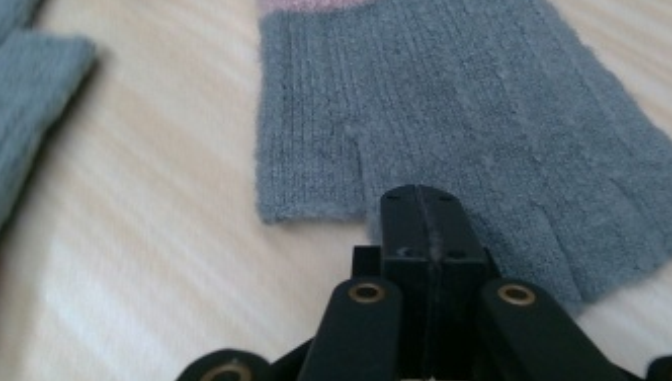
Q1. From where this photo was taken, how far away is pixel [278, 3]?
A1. 15.2 centimeters

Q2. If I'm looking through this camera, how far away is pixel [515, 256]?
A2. 9.1 centimeters

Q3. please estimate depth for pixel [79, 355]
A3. 11.7 centimeters

